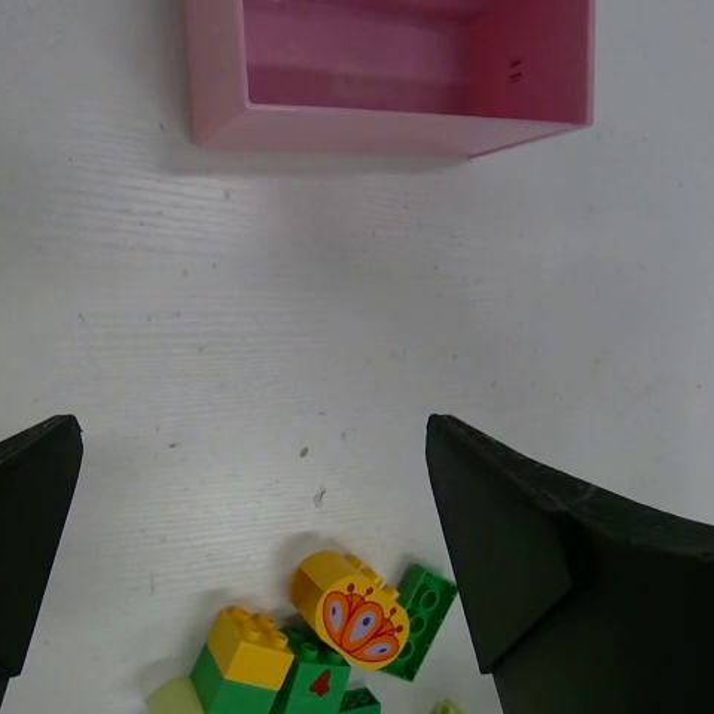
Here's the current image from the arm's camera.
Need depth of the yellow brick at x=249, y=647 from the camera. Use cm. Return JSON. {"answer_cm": 27.4}
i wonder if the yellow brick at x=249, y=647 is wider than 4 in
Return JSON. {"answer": false}
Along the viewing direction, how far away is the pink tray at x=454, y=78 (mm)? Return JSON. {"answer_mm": 313}
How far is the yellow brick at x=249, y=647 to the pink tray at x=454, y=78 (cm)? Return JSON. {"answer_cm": 31.2}
